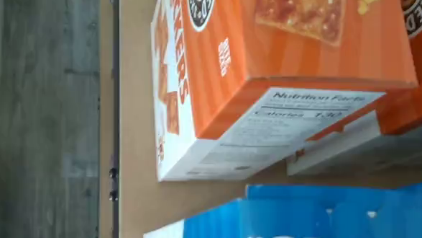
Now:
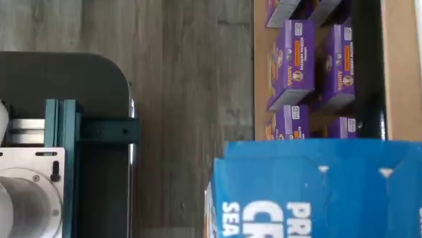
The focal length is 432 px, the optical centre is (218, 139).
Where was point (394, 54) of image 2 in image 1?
[128, 103]
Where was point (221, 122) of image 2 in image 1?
[64, 175]
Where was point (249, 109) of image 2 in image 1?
[97, 160]
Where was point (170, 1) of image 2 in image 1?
[11, 49]
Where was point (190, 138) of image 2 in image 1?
[29, 193]
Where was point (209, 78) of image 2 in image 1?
[53, 128]
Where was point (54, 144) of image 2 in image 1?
out of view
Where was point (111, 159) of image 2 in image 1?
out of view
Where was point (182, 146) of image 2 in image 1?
[19, 203]
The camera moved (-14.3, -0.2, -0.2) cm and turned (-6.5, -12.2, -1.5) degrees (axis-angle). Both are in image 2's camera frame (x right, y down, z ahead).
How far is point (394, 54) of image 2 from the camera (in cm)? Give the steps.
Match in image 1: (128, 103)
Lens distortion: small
Corrected for the turn = (128, 103) rotated by (6.5, 12.2, 1.5) degrees = (222, 53)
Shift in x = 222 − 394 = -172 px
Pixels from centre = 222 − 218 = 4 px
Depth = (focal length × move right − pixels from centre × move ahead) / shift = (432 × (-14.3) − 4 × (-0.2)) / (-172) = (-6177.6 − (-0.8)) / (-172) = -6176.8 / (-172) = 35.9 cm
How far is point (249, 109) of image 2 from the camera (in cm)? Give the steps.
Match in image 1: (97, 160)
Lens distortion: small
Corrected for the turn = (97, 160) rotated by (6.5, 12.2, 1.5) degrees = (192, 109)
Shift in x = 192 − 249 = -57 px
Pixels from centre = 192 − 218 = -26 px
Depth = (focal length × move right − pixels from centre × move ahead) / shift = (432 × (-14.3) − (-26) × (-0.2)) / (-57) = (-6177.6 − 5.2) / (-57) = -6182.8 / (-57) = 108.5 cm
